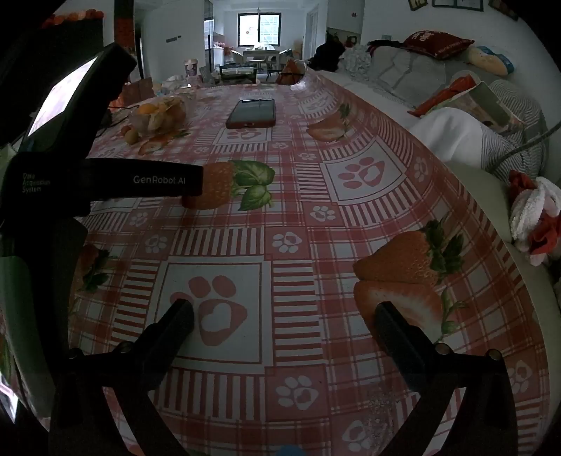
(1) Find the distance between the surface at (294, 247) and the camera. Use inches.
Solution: 5.6
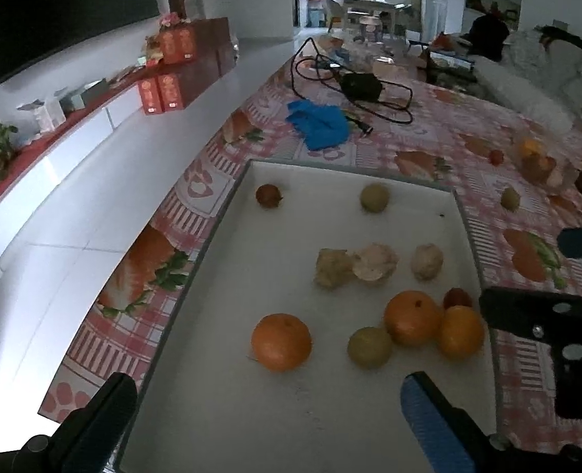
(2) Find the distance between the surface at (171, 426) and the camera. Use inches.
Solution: 6.2
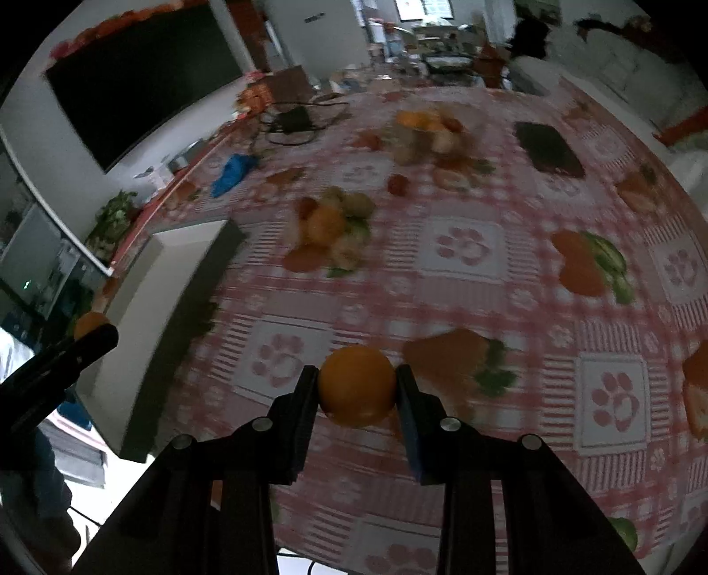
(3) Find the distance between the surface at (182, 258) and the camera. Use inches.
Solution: 12.8
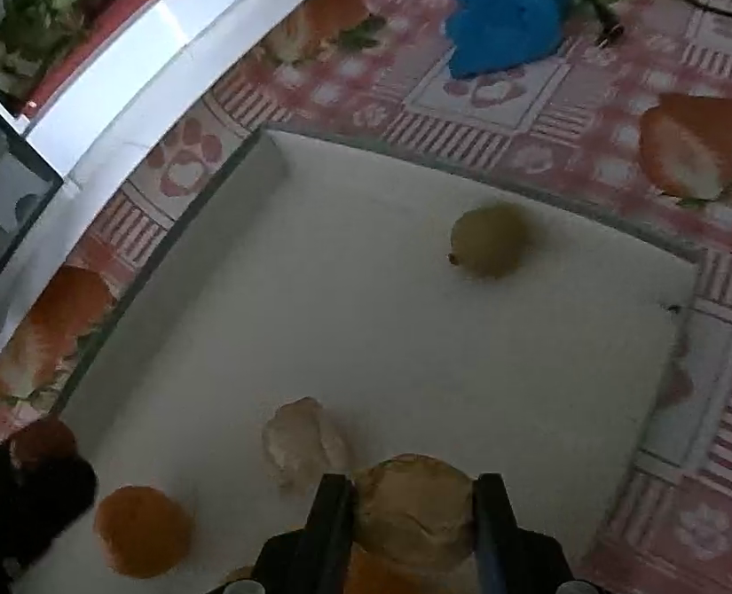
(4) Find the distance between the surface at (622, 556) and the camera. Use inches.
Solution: 5.8
